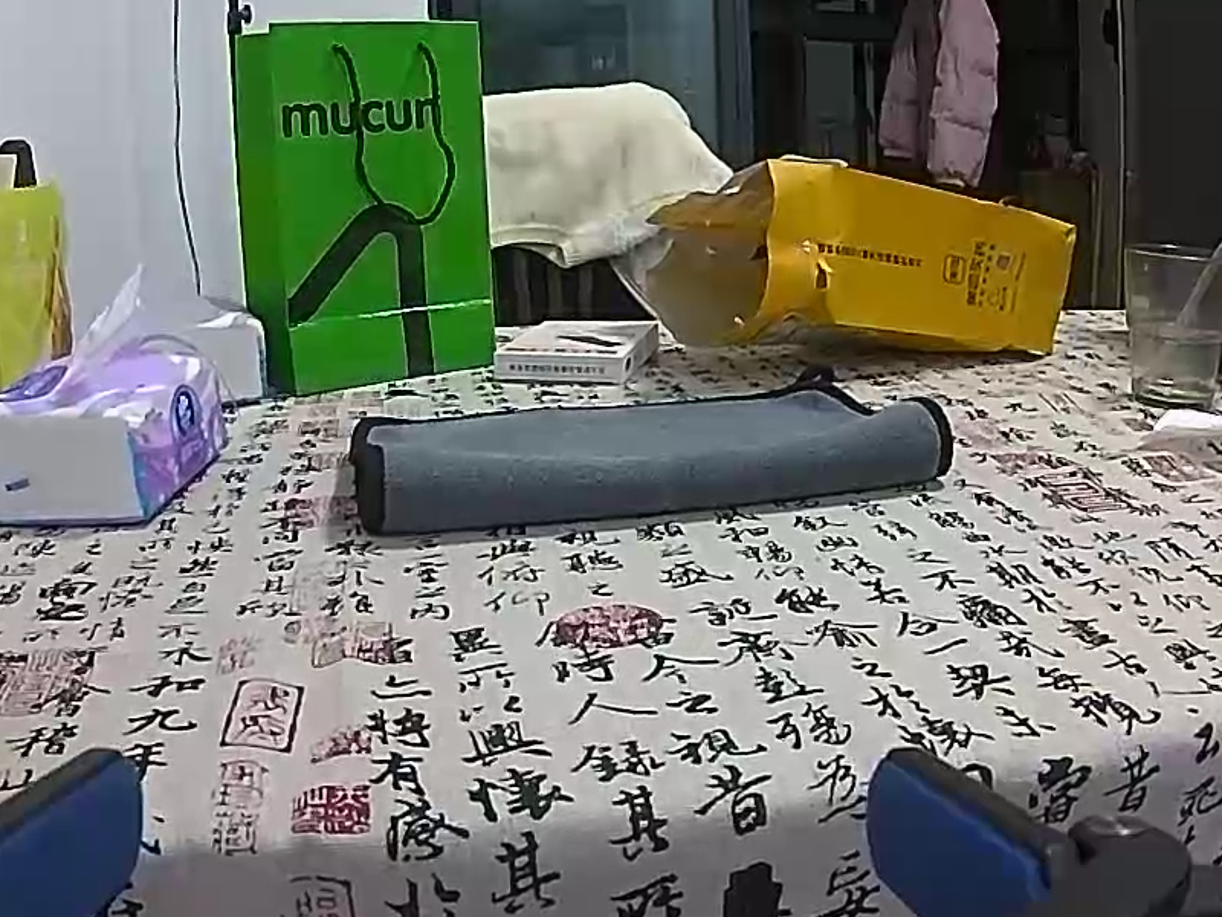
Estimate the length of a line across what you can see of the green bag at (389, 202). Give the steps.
Actual span: about 18.5 cm
Endpoints: (241, 212), (485, 197)
Span in the image = sqrt((485 - 241)^2 + (212 - 197)^2) = 244 px
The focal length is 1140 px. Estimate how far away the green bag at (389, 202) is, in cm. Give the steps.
Distance from the camera = focal length * actual span / span in the image = 1140 * 18.5 / 244 = 86.4 cm
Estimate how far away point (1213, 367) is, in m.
0.676
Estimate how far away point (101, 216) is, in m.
1.840
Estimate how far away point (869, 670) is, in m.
0.371
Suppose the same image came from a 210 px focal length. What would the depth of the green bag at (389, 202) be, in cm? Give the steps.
Distance from the camera = focal length * actual span / span in the image = 210 * 18.5 / 244 = 15.9 cm
